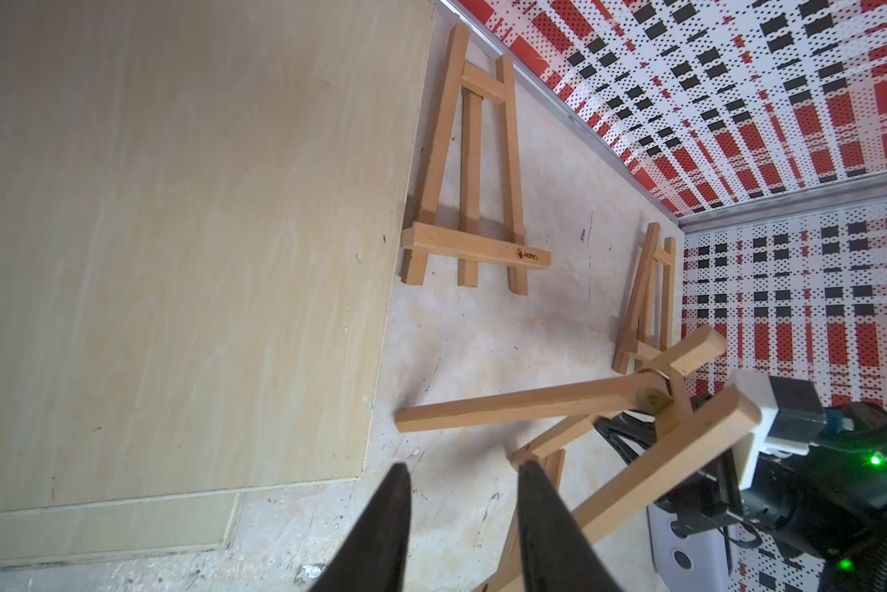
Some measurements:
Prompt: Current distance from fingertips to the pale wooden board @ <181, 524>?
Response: I'd put it at 24.9 centimetres.

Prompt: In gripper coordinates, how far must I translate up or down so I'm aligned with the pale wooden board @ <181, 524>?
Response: Move 14.5 centimetres down.

